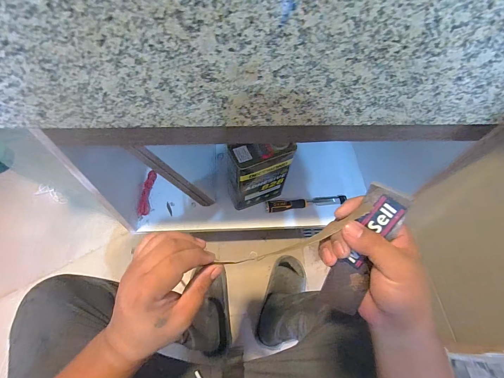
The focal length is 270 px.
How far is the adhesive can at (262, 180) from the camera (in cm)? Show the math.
Edges: (227, 150), (296, 150)
Physical size ≈ 20.0 cm
Apparent size = 296 - 227 = 69 px
Depth = focal length × physical size / apparent size = 270 × 20.0 / 69 = 78.3 cm
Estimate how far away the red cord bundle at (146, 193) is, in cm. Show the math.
Edges: (151, 170), (142, 217)
Physical size ≈ 15.4 cm
Apparent size = √((151 - 142)² + (217 - 170)²) = 48 px
Depth = focal length × physical size / apparent size = 270 × 15.4 / 48 = 86.6 cm
